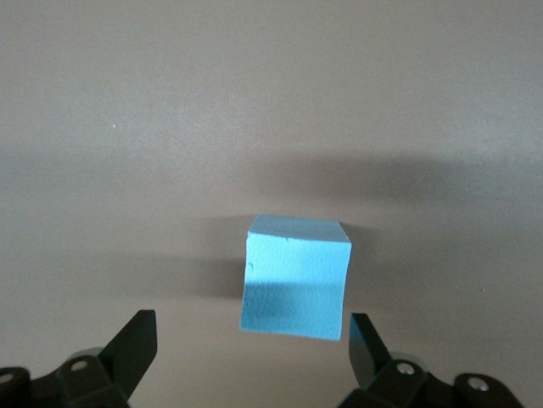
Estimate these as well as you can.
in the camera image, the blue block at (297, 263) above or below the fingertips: above
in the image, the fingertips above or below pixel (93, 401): above
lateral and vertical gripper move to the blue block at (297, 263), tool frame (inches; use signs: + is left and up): -0.9, 1.2
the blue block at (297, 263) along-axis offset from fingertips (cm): 1.7
